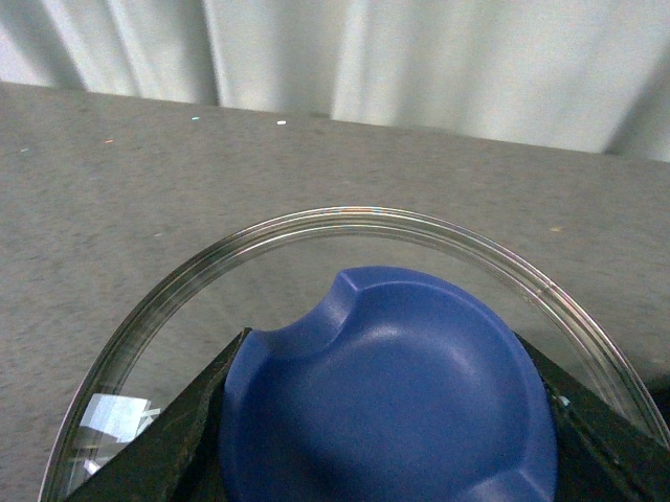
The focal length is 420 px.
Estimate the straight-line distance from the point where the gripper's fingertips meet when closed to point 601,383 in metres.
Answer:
0.08

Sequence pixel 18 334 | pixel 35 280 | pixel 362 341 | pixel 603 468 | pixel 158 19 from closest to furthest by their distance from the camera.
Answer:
pixel 603 468, pixel 362 341, pixel 18 334, pixel 35 280, pixel 158 19

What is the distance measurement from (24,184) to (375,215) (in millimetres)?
401

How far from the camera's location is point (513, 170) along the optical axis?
0.41 metres

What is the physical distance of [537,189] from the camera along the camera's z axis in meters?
0.39

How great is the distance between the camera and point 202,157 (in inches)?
16.79

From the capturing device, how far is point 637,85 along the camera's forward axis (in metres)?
0.37

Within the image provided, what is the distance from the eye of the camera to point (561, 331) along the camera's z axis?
135 mm

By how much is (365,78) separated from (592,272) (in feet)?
0.88

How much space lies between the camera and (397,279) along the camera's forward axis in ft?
0.27

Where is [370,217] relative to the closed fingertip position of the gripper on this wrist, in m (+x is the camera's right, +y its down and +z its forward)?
(0.004, -0.036, 0.053)

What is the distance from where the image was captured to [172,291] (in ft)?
0.46

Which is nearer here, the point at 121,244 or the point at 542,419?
the point at 542,419

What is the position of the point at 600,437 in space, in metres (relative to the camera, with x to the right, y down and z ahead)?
(0.042, 0.029, 0.066)

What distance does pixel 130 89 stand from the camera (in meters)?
0.48

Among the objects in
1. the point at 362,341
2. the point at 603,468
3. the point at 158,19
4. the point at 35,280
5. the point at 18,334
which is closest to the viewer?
the point at 603,468

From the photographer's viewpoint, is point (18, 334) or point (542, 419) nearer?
point (542, 419)

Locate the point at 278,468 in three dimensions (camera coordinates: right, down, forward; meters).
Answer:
(-0.010, 0.037, 0.072)

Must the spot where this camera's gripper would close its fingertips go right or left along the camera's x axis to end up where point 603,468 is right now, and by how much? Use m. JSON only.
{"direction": "right", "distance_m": 0.033}

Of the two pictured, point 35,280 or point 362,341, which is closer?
point 362,341

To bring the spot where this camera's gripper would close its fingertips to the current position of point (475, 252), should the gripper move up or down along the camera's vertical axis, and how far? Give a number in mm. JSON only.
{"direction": "up", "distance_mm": 23}

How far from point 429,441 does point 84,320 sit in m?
0.29

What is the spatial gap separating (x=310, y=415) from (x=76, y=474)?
0.250 feet

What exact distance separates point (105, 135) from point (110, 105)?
6.3 centimetres

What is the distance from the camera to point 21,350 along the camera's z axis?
11.01 inches

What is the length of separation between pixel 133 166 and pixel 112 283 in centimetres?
15.2

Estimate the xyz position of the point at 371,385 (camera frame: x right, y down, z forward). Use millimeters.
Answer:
(7, 25, 81)
